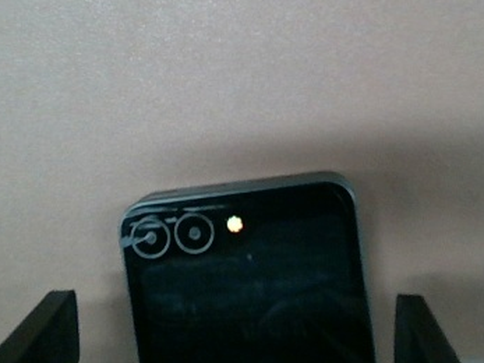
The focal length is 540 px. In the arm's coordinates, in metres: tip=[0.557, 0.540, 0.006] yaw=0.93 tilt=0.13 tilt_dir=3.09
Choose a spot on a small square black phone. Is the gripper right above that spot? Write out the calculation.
Small square black phone: pixel (246, 319)
Going straight down, the gripper lands at: (241, 307)
Error right in the image ≈ 0.003 m
Error up in the image ≈ -0.002 m
Image right, in the arm's axes = (cos(yaw), sin(yaw)) = (cos(0.93), sin(0.93)) = (0.598, 0.802)
Image up, in the arm's axes = (-sin(yaw), cos(yaw)) = (-0.802, 0.598)
Move = error right · image right + error up · image up = 0.003 · (0.598, 0.802) + (-0.002) · (-0.802, 0.598) = (0.003, 0.001) m
New position = tip + move = (0.557, 0.540) + (0.003, 0.001) = (0.560, 0.541) m
Length of the move = √(0.003² + 0.001²) = 0.003 m
Lined up (within 0.02 m)? 0.003 < 0.02, so yes
